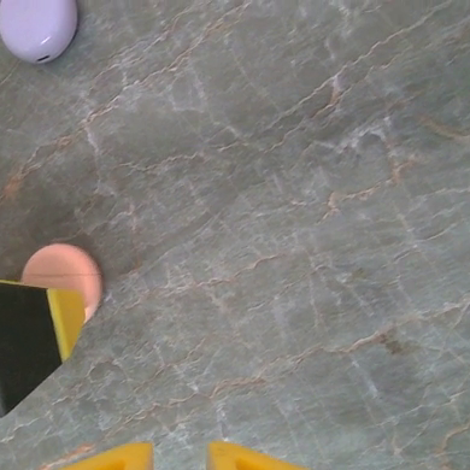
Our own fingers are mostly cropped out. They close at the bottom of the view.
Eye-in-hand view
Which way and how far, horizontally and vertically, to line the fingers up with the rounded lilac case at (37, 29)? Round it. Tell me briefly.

Roughly 8 cm to the left and 9 cm up.

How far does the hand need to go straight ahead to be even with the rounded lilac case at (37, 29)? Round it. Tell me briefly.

Still 24 cm.

